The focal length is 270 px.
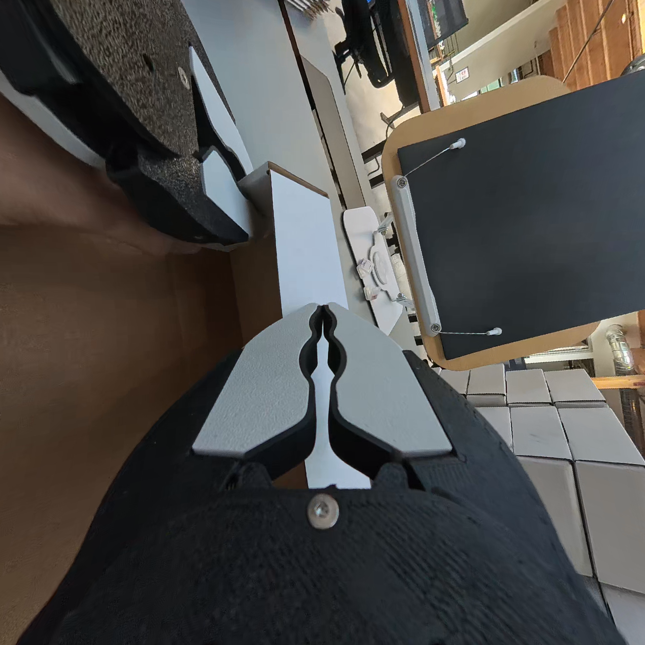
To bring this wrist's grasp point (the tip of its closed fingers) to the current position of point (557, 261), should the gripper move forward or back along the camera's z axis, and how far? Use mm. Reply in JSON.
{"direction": "forward", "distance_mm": 209}

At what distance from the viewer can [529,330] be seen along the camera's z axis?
14.56 inches

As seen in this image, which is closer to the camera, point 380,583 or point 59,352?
point 380,583

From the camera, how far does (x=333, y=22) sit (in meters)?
2.592

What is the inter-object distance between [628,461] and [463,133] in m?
0.400

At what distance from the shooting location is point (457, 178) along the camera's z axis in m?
0.345

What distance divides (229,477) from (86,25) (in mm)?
97

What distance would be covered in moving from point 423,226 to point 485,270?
3.99 inches

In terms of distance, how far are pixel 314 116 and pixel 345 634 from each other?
1.714 feet

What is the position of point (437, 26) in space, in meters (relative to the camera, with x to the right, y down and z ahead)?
(0.802, -2.066, 1.885)

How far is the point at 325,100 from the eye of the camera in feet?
1.479

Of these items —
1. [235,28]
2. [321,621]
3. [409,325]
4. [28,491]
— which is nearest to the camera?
[321,621]

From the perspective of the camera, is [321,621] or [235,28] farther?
[235,28]

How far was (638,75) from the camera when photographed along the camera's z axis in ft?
1.047

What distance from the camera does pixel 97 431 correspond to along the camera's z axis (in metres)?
0.139

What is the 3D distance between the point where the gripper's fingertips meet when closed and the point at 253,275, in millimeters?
72

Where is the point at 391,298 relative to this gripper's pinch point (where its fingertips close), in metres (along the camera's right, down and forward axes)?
(0.134, -0.039, 0.383)

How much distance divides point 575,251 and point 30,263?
1.713 ft

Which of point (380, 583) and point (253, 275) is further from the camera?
point (253, 275)

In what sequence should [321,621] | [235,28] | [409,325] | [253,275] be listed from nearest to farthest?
1. [321,621]
2. [253,275]
3. [235,28]
4. [409,325]

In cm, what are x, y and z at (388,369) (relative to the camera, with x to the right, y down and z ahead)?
(2.1, 1.5, 8.7)

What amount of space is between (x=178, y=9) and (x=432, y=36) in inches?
108.80

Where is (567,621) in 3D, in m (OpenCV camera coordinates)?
(0.035, 0.043, 0.038)

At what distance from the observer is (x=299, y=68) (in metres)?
0.405

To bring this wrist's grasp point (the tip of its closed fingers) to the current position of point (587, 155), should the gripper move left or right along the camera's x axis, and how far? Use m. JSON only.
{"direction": "right", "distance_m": 0.328}

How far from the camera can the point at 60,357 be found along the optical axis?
0.435 feet

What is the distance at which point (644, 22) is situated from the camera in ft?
12.655
